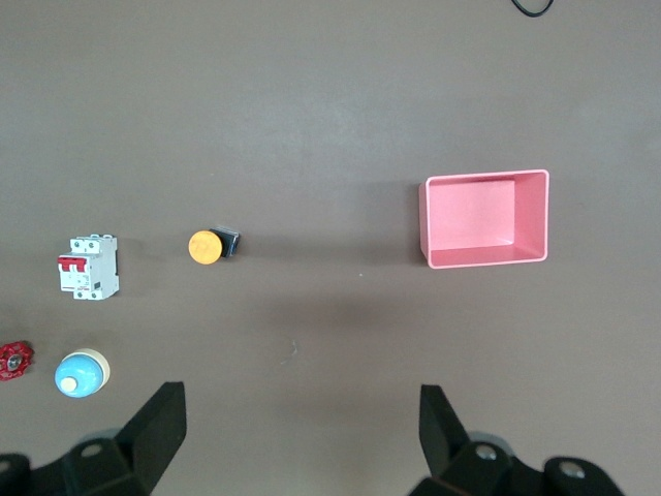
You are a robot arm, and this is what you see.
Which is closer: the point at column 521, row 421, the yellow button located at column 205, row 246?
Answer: the yellow button located at column 205, row 246
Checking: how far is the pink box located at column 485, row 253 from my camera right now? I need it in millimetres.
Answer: 515 mm
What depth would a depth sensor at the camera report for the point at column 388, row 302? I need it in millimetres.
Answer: 556 mm
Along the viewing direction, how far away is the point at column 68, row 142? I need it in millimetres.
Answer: 510 mm
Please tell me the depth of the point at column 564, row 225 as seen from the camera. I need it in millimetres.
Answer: 542 mm
